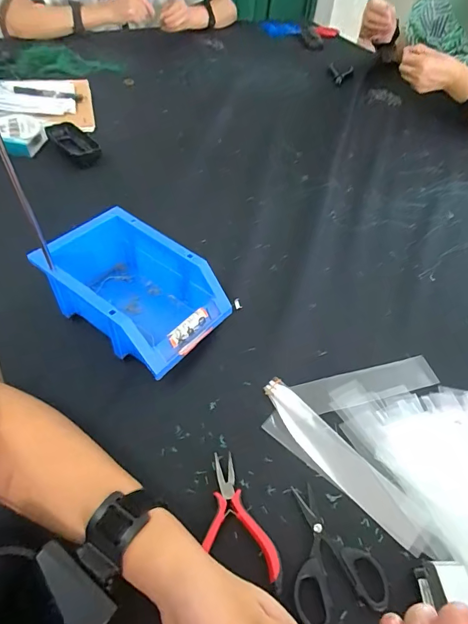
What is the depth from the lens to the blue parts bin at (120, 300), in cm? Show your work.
Opposite edges: (65, 233), (202, 339)
Real size across the line of sight ≈ 19.9 cm
Size in the image = √((202 − 65)² + (339 − 233)²) = 173 px
Focal length ≈ 390 px
Depth = focal length × real size ÷ size in the image = 390 × 19.9 ÷ 173 = 44.9 cm
